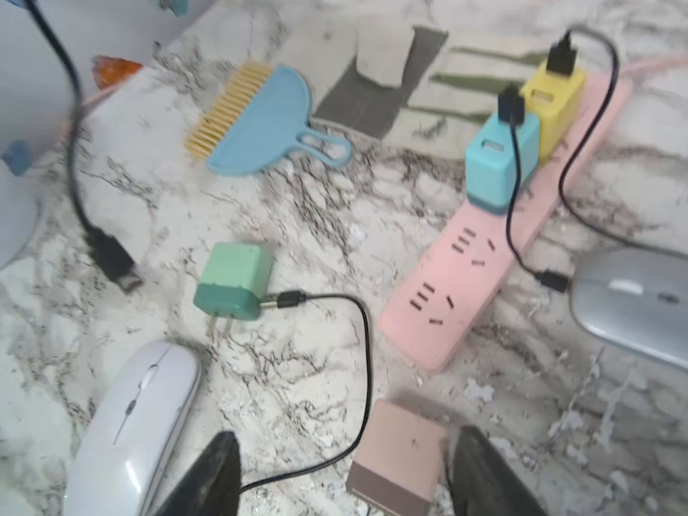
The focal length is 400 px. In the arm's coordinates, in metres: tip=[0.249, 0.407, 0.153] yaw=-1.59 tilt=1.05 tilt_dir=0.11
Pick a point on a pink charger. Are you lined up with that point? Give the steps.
Pink charger: pixel (397, 459)
Where the gripper would land if lowered straight down: (391, 480)
Gap right in the picture: about 0.004 m
Gap up in the picture: about 0.008 m
Picture right, in the arm's axes = (cos(yaw), sin(yaw)) = (cos(-1.59), sin(-1.59)) = (-0.019, -1.000)
Picture up, in the arm's axes = (-sin(yaw), cos(yaw)) = (1.000, -0.019)
Move = gap right * picture right + gap up * picture up = 0.004 * (-0.019, -1.000) + 0.008 * (1.000, -0.019) = (0.008, -0.004) m
Target = tip + move = (0.249, 0.407) + (0.008, -0.004) = (0.257, 0.403) m
Length of the move = sqrt(0.008^2 + (-0.004)^2) = 0.009 m
Lined up (within 0.02 m)? 0.009 < 0.02, so yes
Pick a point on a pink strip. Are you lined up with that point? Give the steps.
Pink strip: pixel (459, 294)
Where the gripper would land if lowered straight down: (391, 480)
Gap right in the picture: about 0.045 m
Gap up in the picture: about 0.086 m
Picture right, in the arm's axes = (cos(yaw), sin(yaw)) = (cos(-1.59), sin(-1.59)) = (-0.019, -1.000)
Picture up, in the arm's axes = (-sin(yaw), cos(yaw)) = (1.000, -0.019)
Move = gap right * picture right + gap up * picture up = 0.045 * (-0.019, -1.000) + 0.086 * (1.000, -0.019) = (0.085, -0.047) m
Target = tip + move = (0.249, 0.407) + (0.085, -0.047) = (0.334, 0.360) m
Length of the move = sqrt(0.085^2 + (-0.047)^2) = 0.097 m
Lined up (within 0.02 m)? 0.097 >= 0.02, so no
